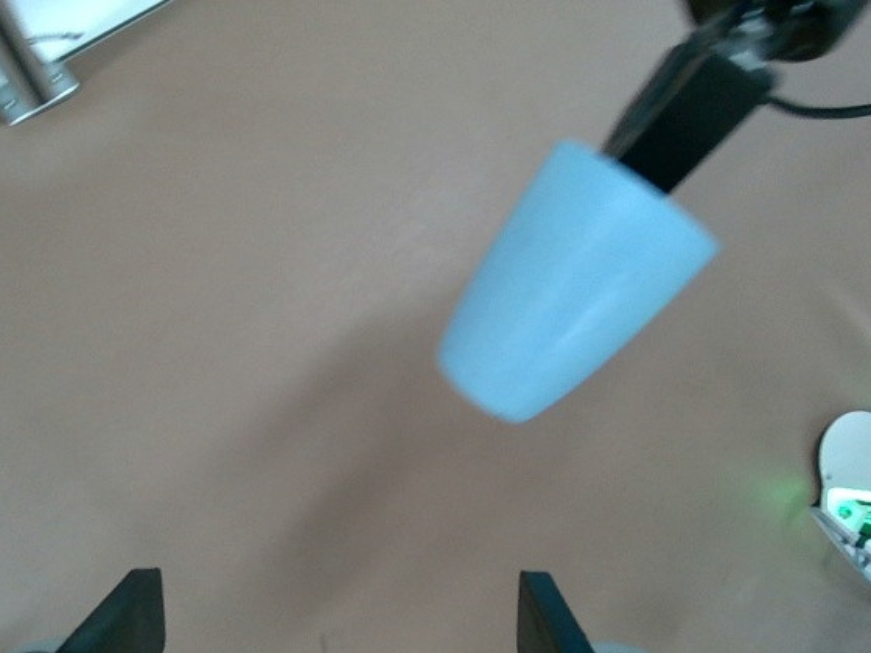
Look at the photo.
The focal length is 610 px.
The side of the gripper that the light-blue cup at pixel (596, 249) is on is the right.
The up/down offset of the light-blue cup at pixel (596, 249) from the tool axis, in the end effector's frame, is 114mm up.
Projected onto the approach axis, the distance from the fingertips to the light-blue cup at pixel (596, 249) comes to 137mm.
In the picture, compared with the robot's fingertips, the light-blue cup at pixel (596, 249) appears higher.
